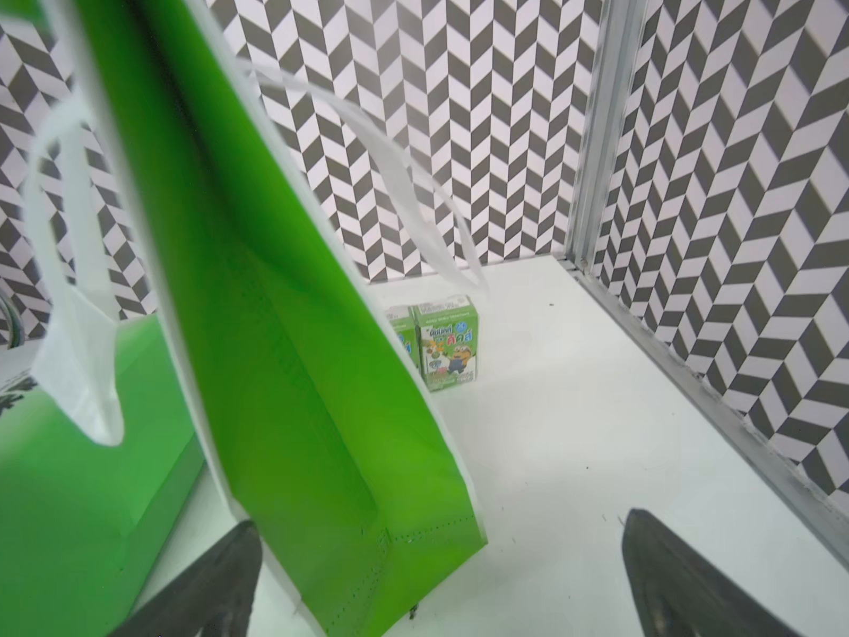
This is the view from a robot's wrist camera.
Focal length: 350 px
[request] What about the small green juice box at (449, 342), within 10 centimetres of the jaw tips? Reply YES or NO.
[reply] NO.
